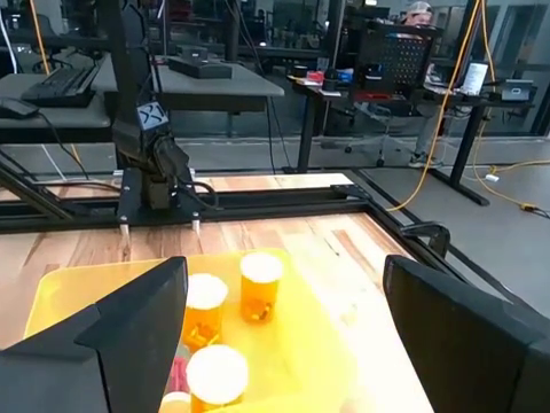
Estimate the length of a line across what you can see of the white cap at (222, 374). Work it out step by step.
Actual size ≈ 4.4 cm
Edge pixels: (186, 374), (248, 374)
Size in the image = 248 - 186 = 62 px
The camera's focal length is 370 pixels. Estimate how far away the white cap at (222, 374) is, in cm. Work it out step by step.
Distance = focal length * actual size / size in the image = 370 * 4.4 / 62 = 26.3 cm
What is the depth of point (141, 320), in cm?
7.3
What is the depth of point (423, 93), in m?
2.177
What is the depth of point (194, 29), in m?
2.883
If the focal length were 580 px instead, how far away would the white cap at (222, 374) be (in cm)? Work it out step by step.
Distance = focal length * actual size / size in the image = 580 * 4.4 / 62 = 41.2 cm
